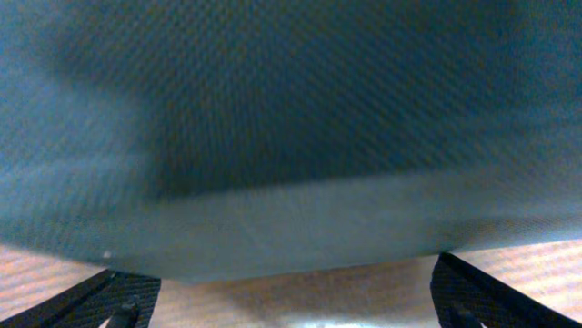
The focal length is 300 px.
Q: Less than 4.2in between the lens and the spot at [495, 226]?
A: yes
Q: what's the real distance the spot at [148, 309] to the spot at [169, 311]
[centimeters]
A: 2.1cm
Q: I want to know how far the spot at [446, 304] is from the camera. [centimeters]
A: 8.6cm
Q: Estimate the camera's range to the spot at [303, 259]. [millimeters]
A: 89mm
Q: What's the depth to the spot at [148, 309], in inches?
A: 3.6in
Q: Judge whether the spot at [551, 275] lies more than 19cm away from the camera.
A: no
